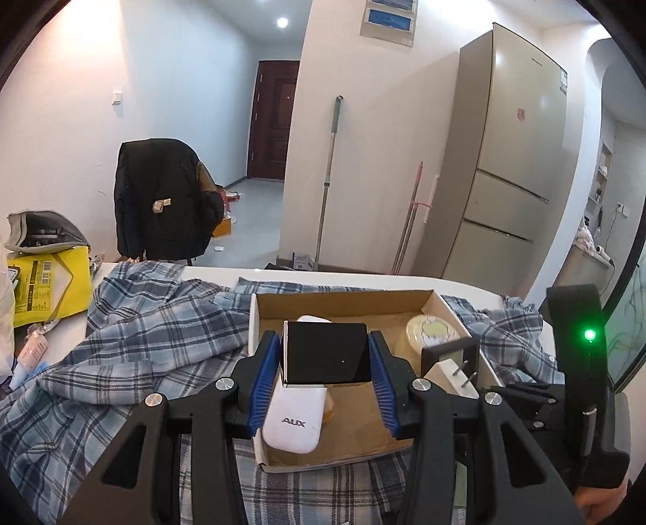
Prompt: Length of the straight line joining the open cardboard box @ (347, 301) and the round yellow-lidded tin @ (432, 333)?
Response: Approx. 10.8 cm.

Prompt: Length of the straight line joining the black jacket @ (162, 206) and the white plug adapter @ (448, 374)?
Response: Approx. 131.4 cm.

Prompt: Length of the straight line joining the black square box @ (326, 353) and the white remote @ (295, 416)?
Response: Approx. 8.7 cm.

